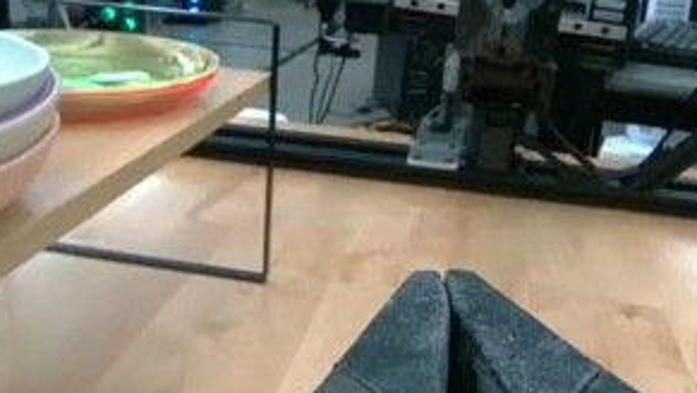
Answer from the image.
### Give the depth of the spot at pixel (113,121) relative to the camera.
35.6 centimetres

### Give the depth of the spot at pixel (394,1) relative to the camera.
108.6 centimetres

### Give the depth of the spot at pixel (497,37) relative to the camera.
54.2 centimetres

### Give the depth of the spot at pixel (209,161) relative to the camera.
78.4 centimetres

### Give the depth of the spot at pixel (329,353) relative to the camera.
45.9 centimetres

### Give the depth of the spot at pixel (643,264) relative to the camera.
61.2 centimetres

